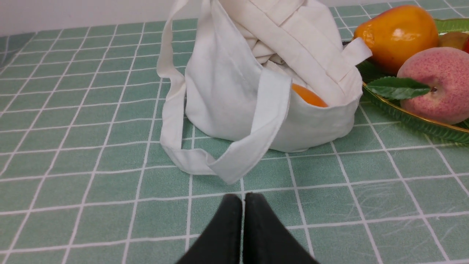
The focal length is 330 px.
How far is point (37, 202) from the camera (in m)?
0.296
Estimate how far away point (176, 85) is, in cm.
37.8
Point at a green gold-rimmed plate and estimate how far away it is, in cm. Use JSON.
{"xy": [453, 133], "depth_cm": 29.2}
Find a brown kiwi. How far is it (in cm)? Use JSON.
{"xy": [453, 39], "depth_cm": 38.4}
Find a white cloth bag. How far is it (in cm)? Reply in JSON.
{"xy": [246, 109], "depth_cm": 28.8}
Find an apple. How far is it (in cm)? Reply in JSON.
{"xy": [437, 66], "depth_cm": 29.7}
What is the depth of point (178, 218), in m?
0.276
